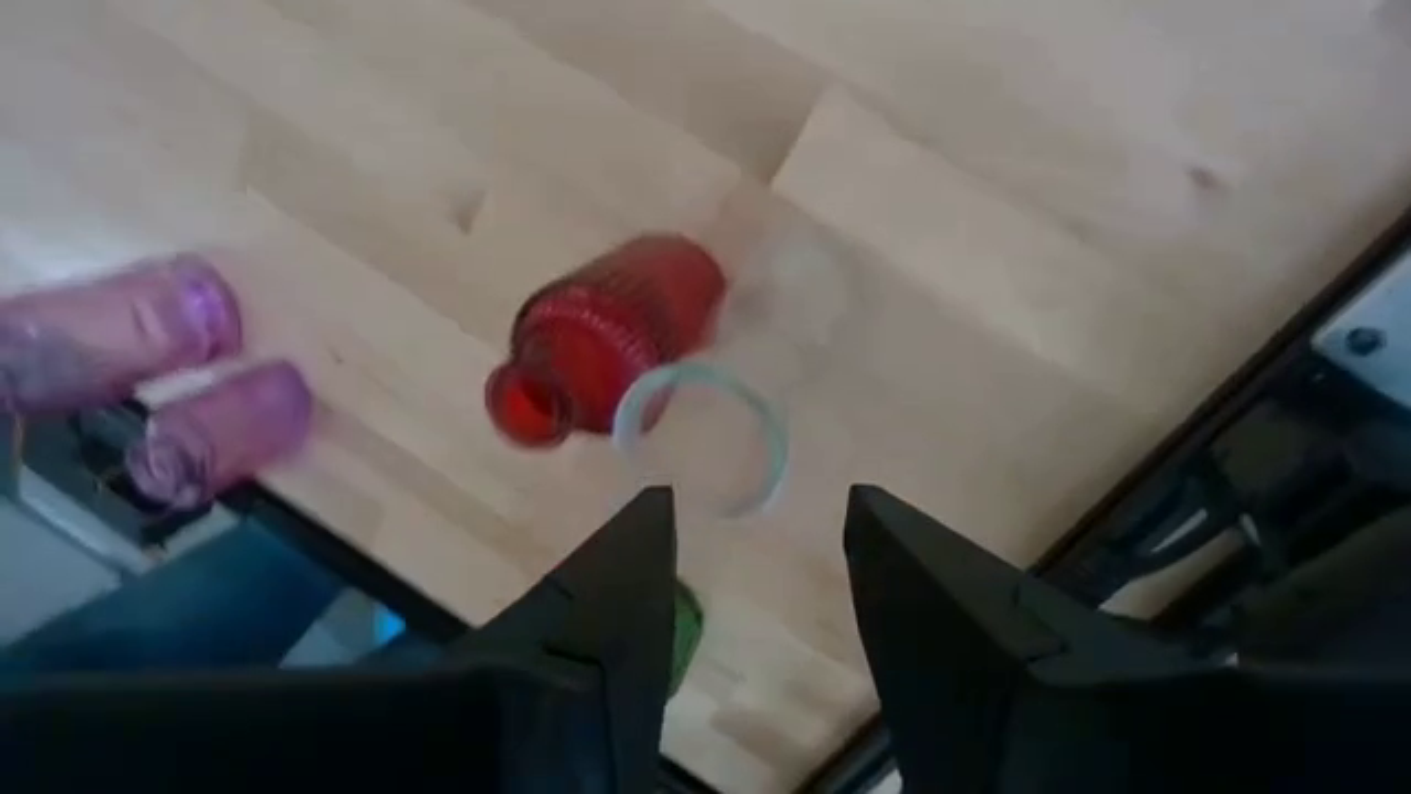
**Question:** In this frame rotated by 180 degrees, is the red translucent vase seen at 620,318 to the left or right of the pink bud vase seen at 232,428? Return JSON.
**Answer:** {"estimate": "left"}

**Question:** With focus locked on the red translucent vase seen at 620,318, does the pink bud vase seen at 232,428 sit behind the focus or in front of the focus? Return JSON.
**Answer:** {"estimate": "behind the focus"}

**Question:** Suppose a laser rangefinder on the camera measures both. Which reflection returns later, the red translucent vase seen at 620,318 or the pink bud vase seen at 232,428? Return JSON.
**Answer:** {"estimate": "the pink bud vase"}

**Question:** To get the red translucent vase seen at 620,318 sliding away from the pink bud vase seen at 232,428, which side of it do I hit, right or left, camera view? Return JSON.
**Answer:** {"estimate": "left"}

